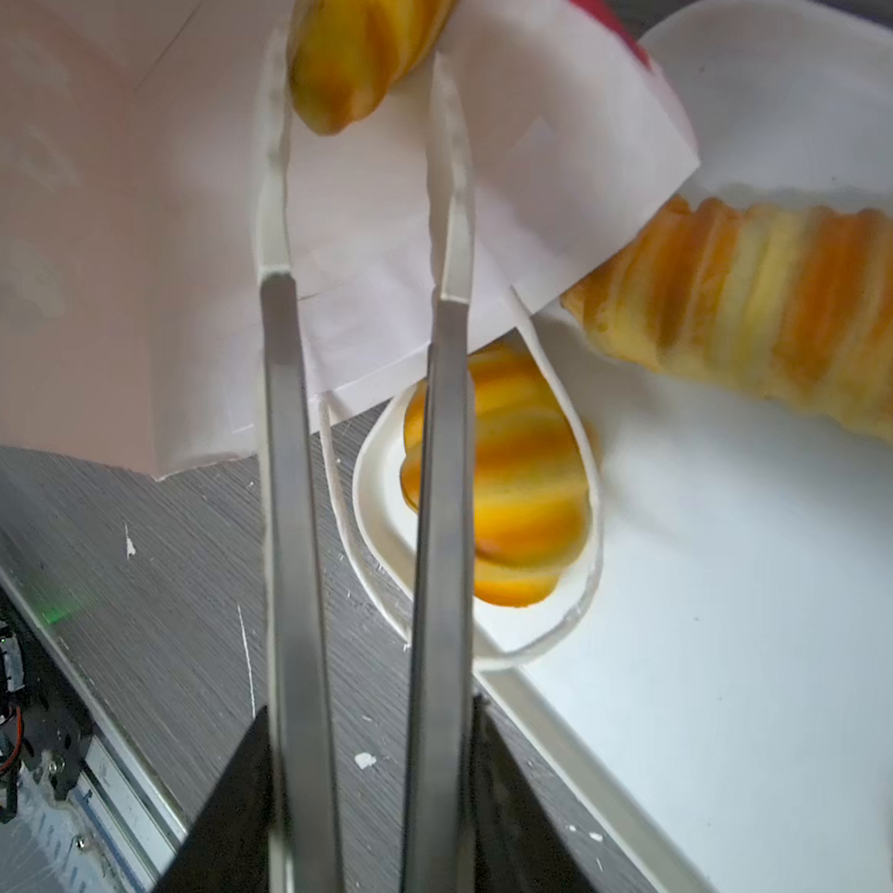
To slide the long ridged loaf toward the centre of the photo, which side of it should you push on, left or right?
right
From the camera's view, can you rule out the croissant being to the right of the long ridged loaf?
yes
